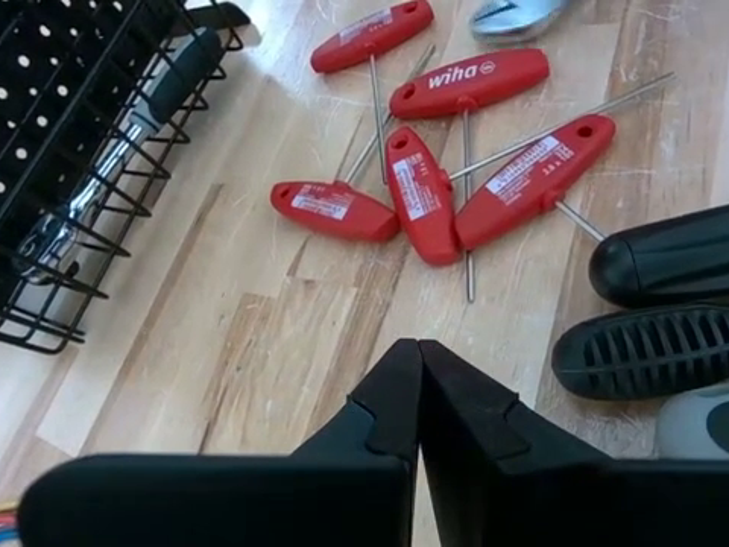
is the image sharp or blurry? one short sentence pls It's a little soft overall, but still clear enough to make out the objects.
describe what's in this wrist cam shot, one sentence A black gripper is over a wooden work surface with a cluster of red-handled tools, some dark-handled items on the right and a black wire basket on the left.
Estimate the distance from the camera to the spot at (108, 167). Report lengths in millimeters. 305 mm
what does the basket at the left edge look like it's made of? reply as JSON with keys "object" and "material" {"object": "basket", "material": "metal wire"}
